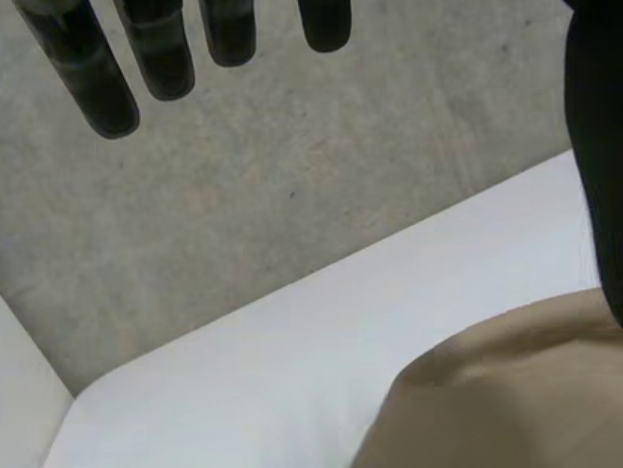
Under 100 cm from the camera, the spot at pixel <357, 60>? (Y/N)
Y
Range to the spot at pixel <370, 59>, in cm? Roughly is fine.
69 cm
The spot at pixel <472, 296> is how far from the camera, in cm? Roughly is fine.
51 cm
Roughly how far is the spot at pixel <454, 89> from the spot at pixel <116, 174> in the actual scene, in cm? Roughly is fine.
41 cm
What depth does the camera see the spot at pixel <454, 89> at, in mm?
708 mm
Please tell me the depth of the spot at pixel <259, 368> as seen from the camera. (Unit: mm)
559 mm
